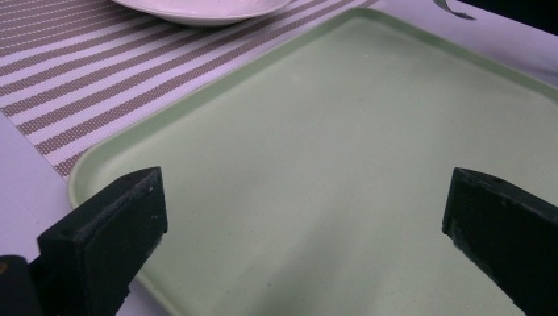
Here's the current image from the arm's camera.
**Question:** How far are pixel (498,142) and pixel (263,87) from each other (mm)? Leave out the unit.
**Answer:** 205

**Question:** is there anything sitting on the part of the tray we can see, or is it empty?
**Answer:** the part of the tray in view is empty.

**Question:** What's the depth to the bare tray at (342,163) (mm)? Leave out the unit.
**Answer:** 202

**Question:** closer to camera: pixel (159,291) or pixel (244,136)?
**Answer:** pixel (159,291)

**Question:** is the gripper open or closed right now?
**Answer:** the gripper is open, with its two fingers well apart.

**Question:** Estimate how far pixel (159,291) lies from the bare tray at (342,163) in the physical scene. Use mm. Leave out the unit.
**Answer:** 136

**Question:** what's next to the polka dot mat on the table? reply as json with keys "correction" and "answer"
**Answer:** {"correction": "the mat has stripes, not polka dots", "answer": "a light green tray"}

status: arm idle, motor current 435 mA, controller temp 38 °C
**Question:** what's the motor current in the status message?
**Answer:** the motor current is 435 mA.

